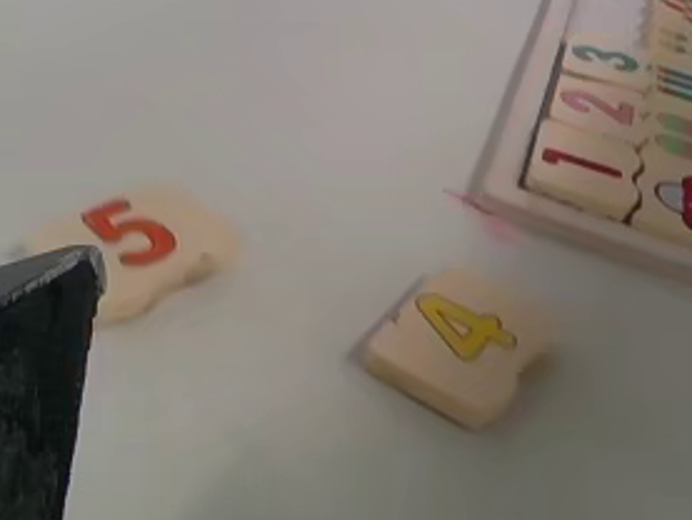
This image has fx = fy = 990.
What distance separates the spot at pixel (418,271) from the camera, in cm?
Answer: The camera is 21 cm from the spot at pixel (418,271).
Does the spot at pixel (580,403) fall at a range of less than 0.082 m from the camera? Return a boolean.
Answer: False
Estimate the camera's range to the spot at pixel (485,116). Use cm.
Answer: The depth is 27 cm.
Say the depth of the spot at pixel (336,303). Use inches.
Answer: About 8 in.
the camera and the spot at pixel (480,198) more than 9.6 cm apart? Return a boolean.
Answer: True
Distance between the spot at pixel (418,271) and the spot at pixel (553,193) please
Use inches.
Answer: Close to 2 in.
